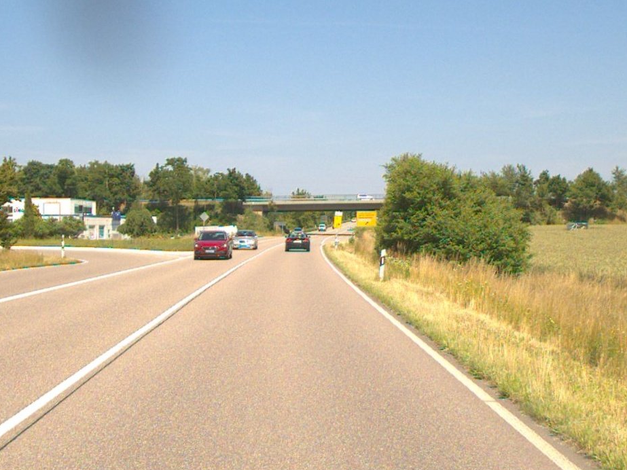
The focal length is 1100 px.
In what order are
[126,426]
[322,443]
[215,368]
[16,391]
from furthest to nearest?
[215,368] > [16,391] > [126,426] > [322,443]

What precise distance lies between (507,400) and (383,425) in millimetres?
1863

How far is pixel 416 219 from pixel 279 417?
45.5 m

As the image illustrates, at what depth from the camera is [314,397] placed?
10.0 metres

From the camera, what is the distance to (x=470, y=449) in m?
7.73

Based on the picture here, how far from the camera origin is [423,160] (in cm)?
5583

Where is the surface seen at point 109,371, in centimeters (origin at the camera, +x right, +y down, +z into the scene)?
(-218, 139, 1173)

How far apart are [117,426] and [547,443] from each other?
3261mm

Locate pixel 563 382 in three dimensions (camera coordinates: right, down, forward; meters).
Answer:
(2.40, 1.35, 10.56)

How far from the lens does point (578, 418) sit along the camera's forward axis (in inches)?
339

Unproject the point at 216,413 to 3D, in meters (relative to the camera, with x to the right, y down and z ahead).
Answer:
(-0.81, 1.43, 9.18)

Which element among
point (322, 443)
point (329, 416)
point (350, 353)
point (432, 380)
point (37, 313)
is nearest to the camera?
point (322, 443)

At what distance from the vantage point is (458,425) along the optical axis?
346 inches

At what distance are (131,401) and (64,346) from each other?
16.0ft

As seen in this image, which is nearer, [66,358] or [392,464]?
[392,464]

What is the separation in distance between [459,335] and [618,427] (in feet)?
23.0

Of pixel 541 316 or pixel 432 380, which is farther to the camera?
pixel 541 316

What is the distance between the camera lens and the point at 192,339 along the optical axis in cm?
1515

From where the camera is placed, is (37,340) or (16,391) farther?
(37,340)

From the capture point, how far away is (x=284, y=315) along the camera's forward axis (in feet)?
63.9

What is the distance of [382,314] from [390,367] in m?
7.53

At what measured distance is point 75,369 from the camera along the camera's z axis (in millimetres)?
11897

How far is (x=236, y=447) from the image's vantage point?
7.78 meters
